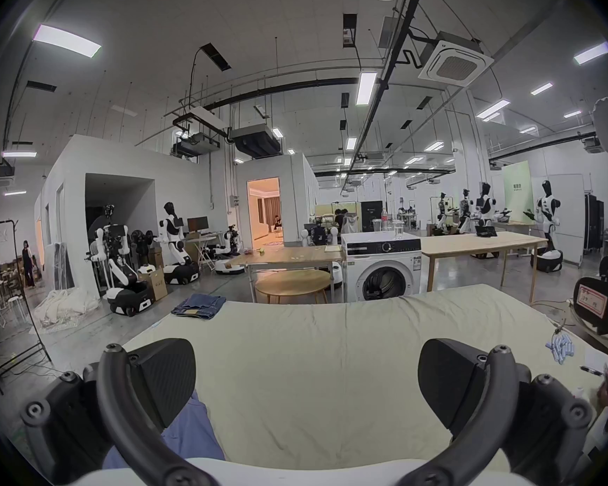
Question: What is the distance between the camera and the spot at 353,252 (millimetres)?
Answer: Approximately 1406 mm.

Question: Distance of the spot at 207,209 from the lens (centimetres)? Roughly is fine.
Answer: Somewhere near 594 cm.

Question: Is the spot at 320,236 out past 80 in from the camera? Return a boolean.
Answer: True

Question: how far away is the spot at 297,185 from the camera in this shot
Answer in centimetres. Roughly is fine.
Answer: It's about 634 cm away.

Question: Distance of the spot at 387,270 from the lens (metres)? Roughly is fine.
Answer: About 1.41 m from the camera.

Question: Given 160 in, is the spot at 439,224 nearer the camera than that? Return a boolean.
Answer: False

